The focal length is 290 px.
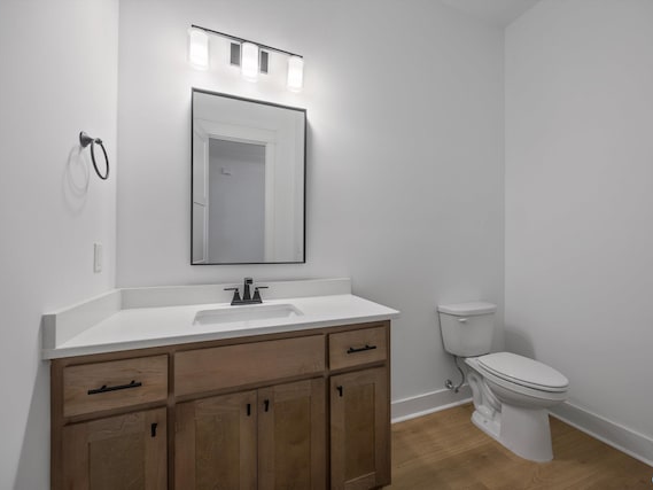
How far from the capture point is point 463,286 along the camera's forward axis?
2.23 m

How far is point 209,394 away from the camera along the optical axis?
108 cm

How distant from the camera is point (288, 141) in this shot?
68.1 inches

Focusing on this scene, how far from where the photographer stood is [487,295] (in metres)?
2.34

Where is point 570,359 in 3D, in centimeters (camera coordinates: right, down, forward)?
(165, 77, 196)

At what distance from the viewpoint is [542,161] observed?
2.16m

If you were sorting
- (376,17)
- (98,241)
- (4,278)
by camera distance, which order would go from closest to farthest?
1. (4,278)
2. (98,241)
3. (376,17)

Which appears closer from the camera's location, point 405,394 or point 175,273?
point 175,273

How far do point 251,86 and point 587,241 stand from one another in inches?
90.5

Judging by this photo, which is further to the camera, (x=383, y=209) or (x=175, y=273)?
(x=383, y=209)

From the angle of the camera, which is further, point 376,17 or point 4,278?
point 376,17

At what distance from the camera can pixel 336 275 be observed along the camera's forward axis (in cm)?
185

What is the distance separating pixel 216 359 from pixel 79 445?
1.46ft

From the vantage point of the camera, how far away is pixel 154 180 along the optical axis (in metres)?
1.51

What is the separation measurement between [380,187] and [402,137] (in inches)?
15.9

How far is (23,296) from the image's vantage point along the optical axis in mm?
818

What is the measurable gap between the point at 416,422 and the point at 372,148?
6.14ft

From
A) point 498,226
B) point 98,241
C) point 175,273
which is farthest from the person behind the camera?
point 498,226

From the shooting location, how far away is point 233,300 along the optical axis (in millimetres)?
1541

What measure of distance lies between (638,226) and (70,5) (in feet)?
9.24

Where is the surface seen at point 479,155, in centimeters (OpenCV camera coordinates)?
(122, -71, 232)

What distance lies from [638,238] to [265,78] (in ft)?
7.57

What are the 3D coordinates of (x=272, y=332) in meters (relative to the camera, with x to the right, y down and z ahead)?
(-0.21, 0.34, 1.16)
